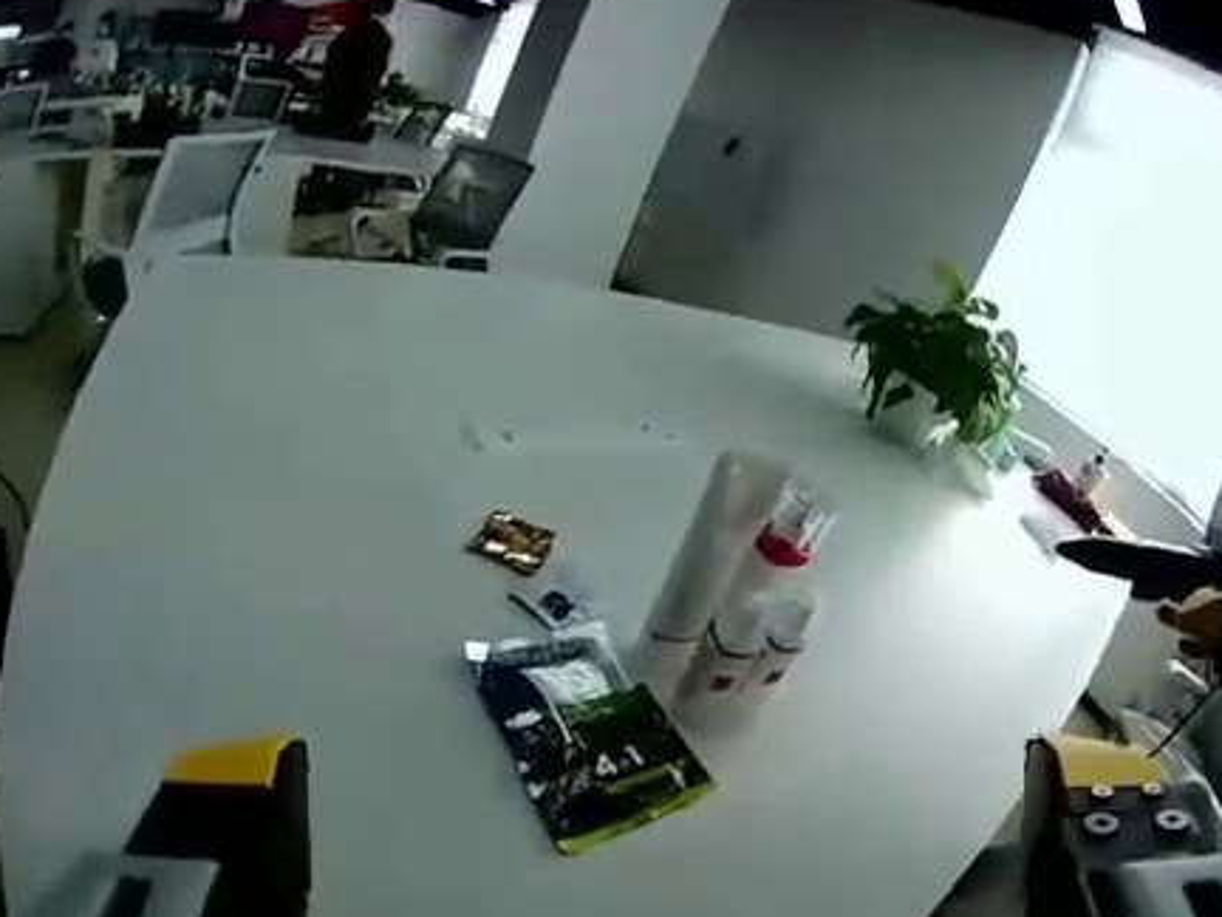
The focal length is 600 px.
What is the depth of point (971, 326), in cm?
102.5
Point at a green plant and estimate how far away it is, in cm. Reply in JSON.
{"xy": [940, 349], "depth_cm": 102.3}
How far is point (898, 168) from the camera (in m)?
2.514
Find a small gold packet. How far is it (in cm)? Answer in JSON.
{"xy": [513, 541], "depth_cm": 49.0}
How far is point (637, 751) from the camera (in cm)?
36.2
